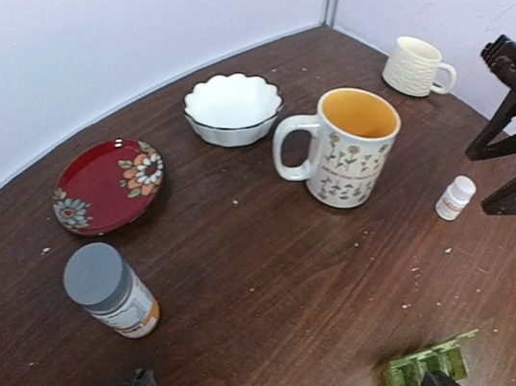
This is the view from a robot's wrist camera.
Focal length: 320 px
Query: In a mirror-image copy of this photo, is the small white bottle near (459, 193) to the right or left of the cream mug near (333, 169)?
A) left
B) right
Result: A
Query: One statement says the small white bottle near (459, 193) is right of the image centre; another says it is left. Which should be accepted, the second or the first?
A) the second
B) the first
Result: B
Query: If both were equally far from the lens, would the cream mug block more of the view behind it than the small white bottle near (459, 193)?
A) yes
B) no
Result: A
